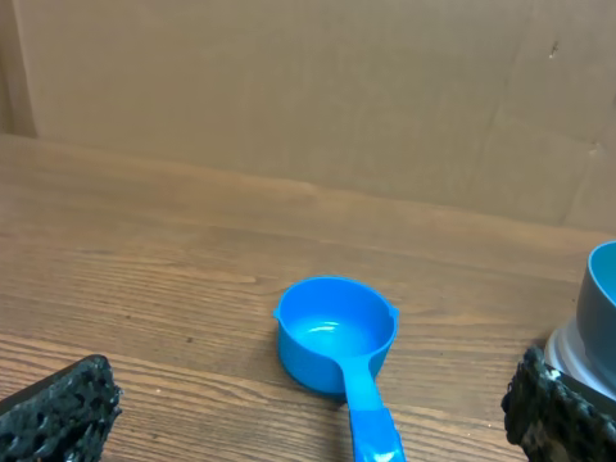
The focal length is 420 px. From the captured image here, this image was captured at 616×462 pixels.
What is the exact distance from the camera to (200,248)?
442mm

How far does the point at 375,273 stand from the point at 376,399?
0.663 ft

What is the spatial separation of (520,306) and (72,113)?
659 mm

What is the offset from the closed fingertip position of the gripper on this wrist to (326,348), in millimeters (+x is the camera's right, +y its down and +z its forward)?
(13, 59, 234)

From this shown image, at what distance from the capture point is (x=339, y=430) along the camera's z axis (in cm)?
27.2

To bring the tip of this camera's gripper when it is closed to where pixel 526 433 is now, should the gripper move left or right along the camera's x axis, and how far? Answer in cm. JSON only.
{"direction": "right", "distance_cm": 4.8}

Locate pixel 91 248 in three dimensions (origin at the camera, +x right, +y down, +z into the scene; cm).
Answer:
(-21.5, 1.7, 42.0)

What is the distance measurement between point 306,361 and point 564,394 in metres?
0.211

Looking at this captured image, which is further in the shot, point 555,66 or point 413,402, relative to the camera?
point 555,66

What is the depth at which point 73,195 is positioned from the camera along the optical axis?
512mm

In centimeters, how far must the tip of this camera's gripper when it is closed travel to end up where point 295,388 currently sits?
21.7

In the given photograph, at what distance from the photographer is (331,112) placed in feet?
1.897

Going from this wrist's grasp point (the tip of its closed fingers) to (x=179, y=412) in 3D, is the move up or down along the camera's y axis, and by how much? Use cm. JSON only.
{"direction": "down", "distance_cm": 8.4}

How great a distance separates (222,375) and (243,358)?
2.1 centimetres

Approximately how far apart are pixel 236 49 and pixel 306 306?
0.385 m

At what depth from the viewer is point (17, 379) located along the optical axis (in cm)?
28.1

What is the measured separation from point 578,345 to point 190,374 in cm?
29.1

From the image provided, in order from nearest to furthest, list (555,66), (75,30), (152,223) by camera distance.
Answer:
(152,223) → (555,66) → (75,30)

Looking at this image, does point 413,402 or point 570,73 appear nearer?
point 413,402

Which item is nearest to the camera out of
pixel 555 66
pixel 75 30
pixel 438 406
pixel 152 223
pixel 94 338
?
pixel 438 406

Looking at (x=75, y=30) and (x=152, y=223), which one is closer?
(x=152, y=223)

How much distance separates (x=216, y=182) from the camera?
0.592 metres

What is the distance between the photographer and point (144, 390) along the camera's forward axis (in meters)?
0.283

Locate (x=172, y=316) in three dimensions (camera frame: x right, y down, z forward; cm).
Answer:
(-11.2, 7.1, 34.9)

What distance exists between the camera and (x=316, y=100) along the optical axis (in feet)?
1.882

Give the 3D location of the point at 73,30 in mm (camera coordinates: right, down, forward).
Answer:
(-319, -274, 574)

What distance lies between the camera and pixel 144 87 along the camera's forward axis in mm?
599
